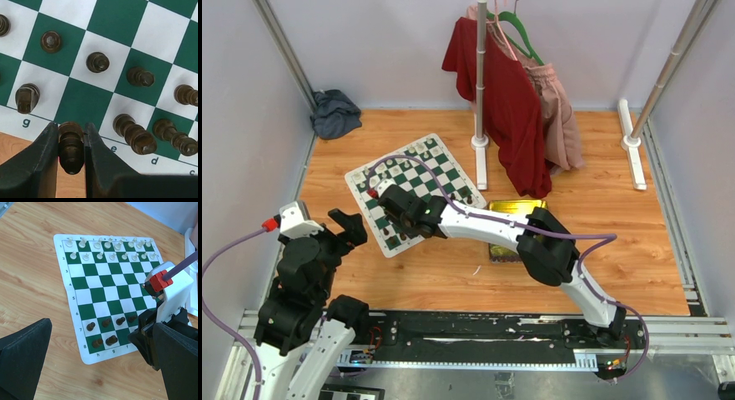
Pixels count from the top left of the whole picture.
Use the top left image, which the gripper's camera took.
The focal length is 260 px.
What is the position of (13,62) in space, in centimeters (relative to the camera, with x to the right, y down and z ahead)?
(-6.3, -2.7, 18.7)

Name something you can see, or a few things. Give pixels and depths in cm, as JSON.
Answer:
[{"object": "board", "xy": [191, 42], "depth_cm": 21.0}, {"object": "tight neighbours", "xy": [27, 97], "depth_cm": 15.9}]

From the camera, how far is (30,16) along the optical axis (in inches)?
7.22

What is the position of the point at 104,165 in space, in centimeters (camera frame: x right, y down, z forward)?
(0.2, 2.1, 8.6)

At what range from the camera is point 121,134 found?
197 millimetres

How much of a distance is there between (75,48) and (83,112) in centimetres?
5.0

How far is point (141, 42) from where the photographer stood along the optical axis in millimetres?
202

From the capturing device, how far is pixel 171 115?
0.715 feet

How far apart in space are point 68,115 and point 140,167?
0.076 meters

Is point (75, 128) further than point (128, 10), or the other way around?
point (128, 10)

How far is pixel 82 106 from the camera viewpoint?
7.97 inches

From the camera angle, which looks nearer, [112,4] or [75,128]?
[75,128]

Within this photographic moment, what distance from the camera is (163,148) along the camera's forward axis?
22.2cm

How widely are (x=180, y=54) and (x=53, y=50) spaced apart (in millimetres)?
100

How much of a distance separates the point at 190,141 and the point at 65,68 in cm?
10.2

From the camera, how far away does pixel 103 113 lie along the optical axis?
0.207 metres

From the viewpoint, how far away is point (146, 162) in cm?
22.1

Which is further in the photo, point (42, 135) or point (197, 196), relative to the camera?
point (42, 135)
